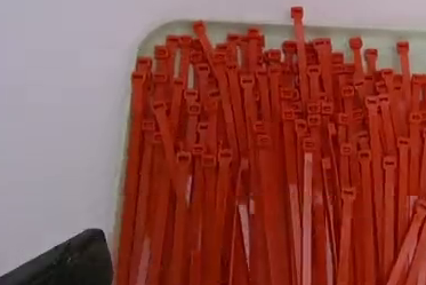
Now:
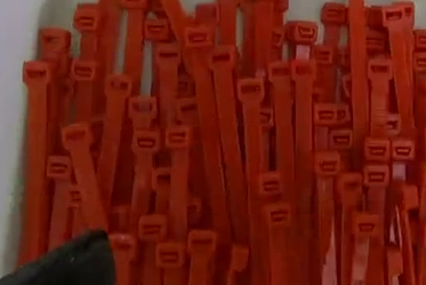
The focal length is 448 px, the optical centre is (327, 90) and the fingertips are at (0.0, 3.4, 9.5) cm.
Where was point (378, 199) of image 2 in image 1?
[315, 131]
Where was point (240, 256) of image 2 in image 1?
[244, 162]
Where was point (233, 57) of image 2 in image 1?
[237, 67]
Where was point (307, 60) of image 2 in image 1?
[276, 67]
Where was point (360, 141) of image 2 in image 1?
[305, 107]
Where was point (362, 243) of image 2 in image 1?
[308, 153]
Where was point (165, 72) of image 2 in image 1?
[201, 77]
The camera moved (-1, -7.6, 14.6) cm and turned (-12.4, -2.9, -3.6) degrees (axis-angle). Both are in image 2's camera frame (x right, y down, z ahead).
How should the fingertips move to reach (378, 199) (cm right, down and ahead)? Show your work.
Match in image 1: (315, 131)
Lens distortion: small
Without the rotation = (315, 131) rotated by (12.4, 2.9, 3.6) degrees = (338, 34)
Parallax in y = 34 − 199 = -165 px
Pixels from centre = 34 − 90 = -56 px
Depth = (focal length × move down − pixels from centre × move ahead) ÷ parallax = (448 × (-7.6) − (-56) × 14.6) ÷ (-165) = (-3404.8 − (-817.6)) ÷ (-165) = -2587.2 ÷ (-165) = 15.7 cm
Right of the camera = (x − centre x) × depth ÷ focal length = (378 − 327) × 15.7 ÷ 448 = 1.8 cm
Down from the camera = (y − centre y) × depth ÷ focal length = (199 − 90) × 15.7 ÷ 448 = 3.8 cm
Offset = (right, down, depth) − fingertips = (1.8, 3.8, 15.7) − (0.0, 3.4, 9.5) = (1.8, 0.4, 6.2) cm
Between the fingers? no
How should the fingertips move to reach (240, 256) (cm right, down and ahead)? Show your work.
Match in image 1: (244, 162)
Lens distortion: small
Without the rotation = (244, 162) rotated by (12.4, 2.9, 3.6) degrees = (267, 60)
Parallax in y = 60 − 256 = -196 px
Pixels from centre = 60 − 90 = -30 px
Depth = (focal length × move down − pixels from centre × move ahead) ÷ parallax = (448 × (-7.6) − (-30) × 14.6) ÷ (-196) = (-3404.8 − (-438)) ÷ (-196) = -2966.8 ÷ (-196) = 15.1 cm
Right of the camera = (x − centre x) × depth ÷ focal length = (240 − 327) × 15.1 ÷ 448 = -2.9 cm
Down from the camera = (y − centre y) × depth ÷ focal length = (256 − 90) × 15.1 ÷ 448 = 5.6 cm
Offset = (right, down, depth) − fingertips = (-2.9, 5.6, 15.1) − (0.0, 3.4, 9.5) = (-2.9, 2.2, 5.6) cm
Between the fingers? no
